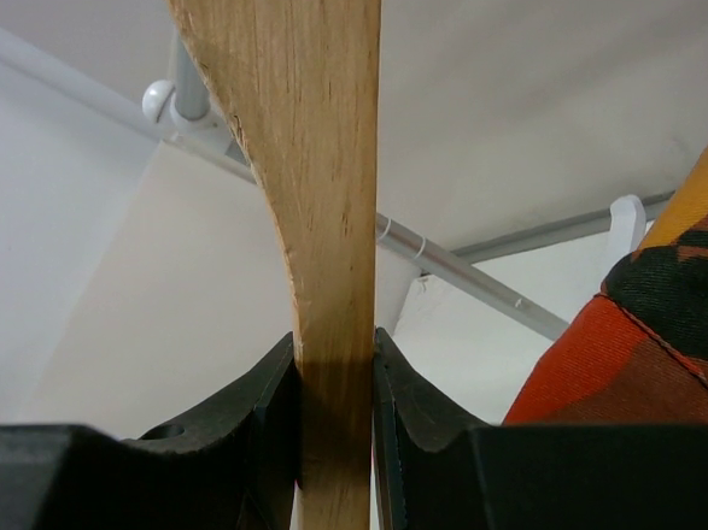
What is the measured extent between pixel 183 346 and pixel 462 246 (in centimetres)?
54.0

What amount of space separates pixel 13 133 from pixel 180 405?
0.551m

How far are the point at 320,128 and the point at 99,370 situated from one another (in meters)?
0.855

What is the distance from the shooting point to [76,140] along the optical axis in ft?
2.771

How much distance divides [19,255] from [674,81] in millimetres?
930

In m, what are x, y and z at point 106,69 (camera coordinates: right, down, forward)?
(-0.429, -0.340, 0.827)

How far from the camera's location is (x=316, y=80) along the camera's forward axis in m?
0.093

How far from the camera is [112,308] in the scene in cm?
82.5

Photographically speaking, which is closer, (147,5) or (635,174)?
(635,174)

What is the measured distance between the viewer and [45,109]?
83.4 centimetres

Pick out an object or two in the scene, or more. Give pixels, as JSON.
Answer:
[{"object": "hanger", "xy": [328, 164]}]

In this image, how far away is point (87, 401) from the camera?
0.795 meters

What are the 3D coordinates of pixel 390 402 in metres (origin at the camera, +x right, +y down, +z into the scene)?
(0.007, 0.025, 0.087)

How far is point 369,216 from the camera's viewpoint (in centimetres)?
10.3

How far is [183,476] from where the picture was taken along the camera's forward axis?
4.8cm

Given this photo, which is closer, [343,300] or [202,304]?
[343,300]

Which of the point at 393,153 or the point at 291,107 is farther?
the point at 393,153

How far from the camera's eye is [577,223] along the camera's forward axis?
62.9cm
